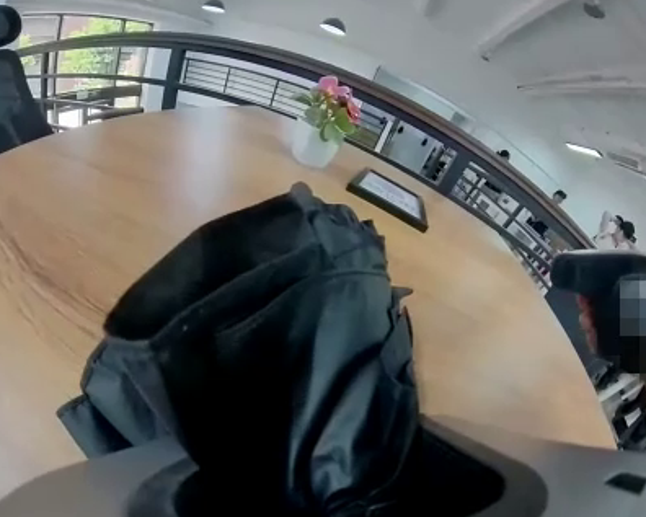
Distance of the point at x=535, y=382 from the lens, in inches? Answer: It's 8.1 in away.
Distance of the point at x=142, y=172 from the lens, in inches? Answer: It's 9.3 in away.
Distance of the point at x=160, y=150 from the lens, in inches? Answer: It's 11.5 in away.
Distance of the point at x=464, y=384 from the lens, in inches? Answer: It's 6.6 in away.
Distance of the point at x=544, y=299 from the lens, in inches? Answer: It's 19.3 in away.
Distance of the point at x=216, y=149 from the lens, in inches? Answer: It's 13.9 in away.
